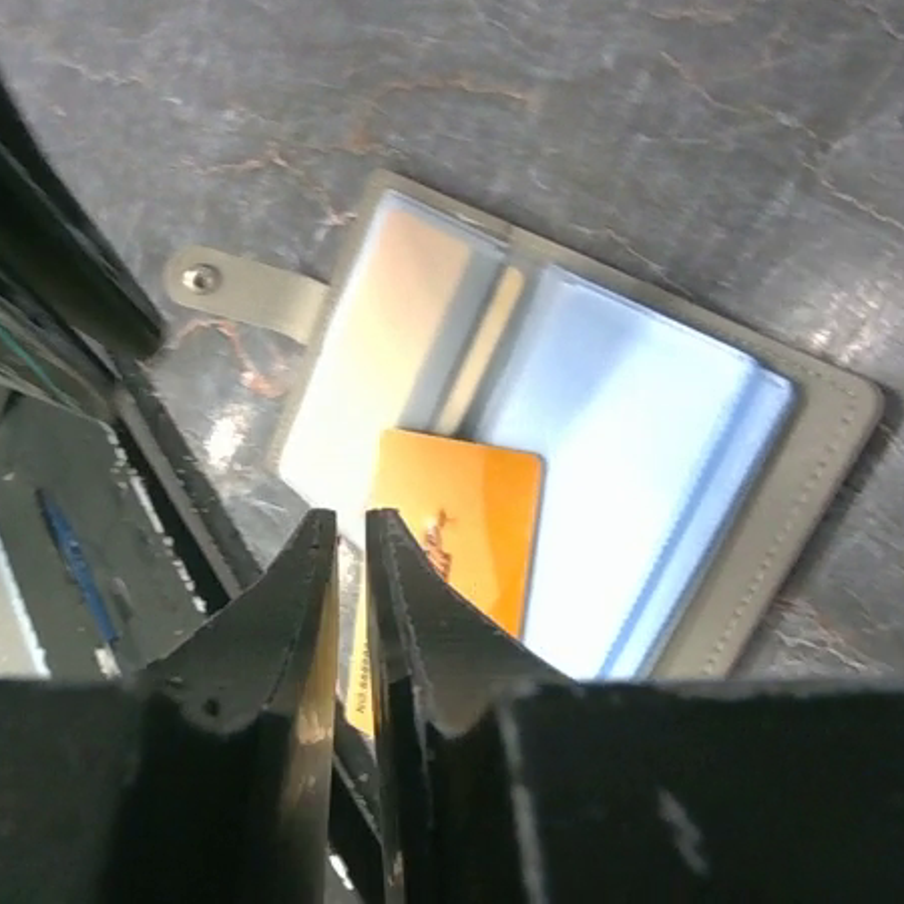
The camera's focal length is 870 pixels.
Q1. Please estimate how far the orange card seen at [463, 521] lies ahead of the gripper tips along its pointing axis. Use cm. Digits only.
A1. 4.1

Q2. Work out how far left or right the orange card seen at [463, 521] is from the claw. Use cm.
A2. 2.8 right

